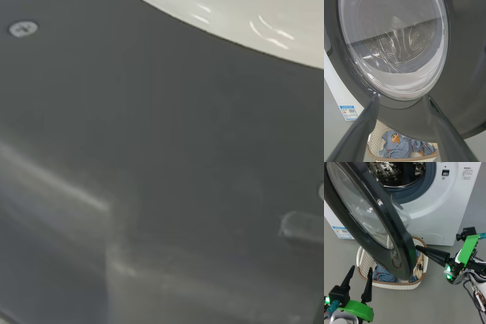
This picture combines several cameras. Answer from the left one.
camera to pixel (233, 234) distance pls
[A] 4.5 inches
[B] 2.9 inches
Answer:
[A]
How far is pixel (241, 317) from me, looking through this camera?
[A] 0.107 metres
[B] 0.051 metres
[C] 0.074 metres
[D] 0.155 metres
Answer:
[A]
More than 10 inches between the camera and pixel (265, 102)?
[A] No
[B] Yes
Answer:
[A]
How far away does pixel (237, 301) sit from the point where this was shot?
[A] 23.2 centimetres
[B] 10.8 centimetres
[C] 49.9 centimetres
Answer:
[B]
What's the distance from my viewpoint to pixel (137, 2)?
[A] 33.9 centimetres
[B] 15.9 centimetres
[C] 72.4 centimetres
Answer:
[B]
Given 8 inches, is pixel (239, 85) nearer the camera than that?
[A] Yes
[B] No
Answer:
[A]
